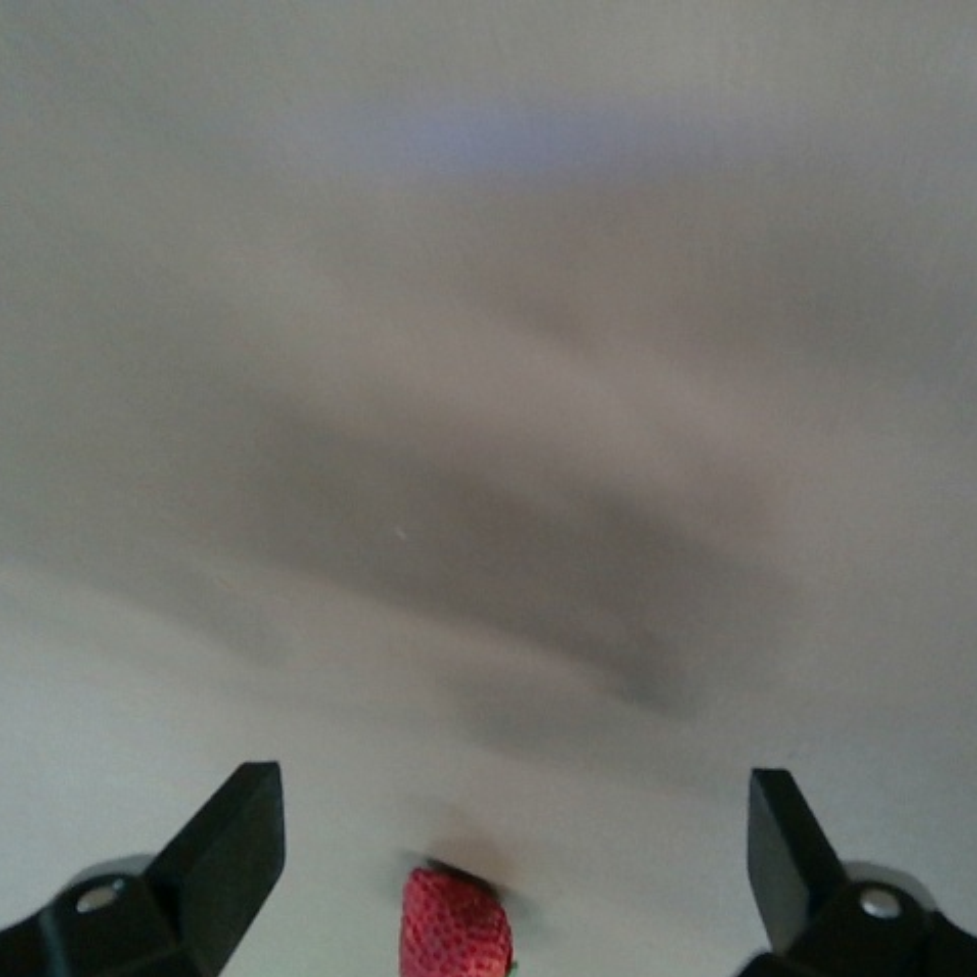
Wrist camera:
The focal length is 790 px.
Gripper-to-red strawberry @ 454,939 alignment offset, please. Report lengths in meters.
Left 0.021 m and down 0.066 m.
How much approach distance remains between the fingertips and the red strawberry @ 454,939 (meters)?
Roughly 0.041 m.
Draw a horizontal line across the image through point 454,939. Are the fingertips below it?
No.
